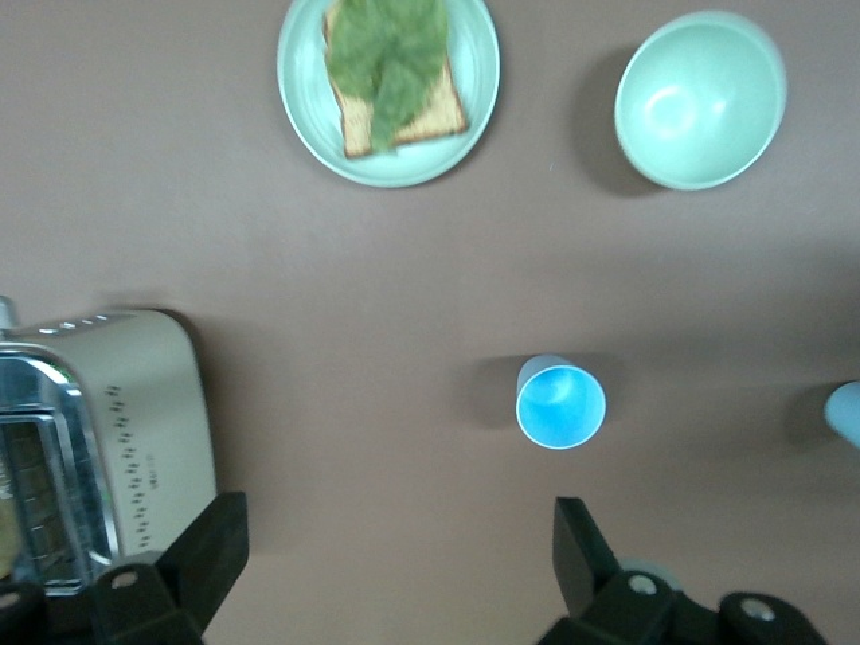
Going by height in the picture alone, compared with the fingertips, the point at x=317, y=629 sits lower.
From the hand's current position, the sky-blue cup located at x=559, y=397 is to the right.
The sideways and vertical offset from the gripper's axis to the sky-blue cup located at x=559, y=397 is 14cm right and 4cm down.
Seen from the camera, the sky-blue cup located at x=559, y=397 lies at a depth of 53cm.
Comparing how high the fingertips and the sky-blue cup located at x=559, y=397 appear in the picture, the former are lower.
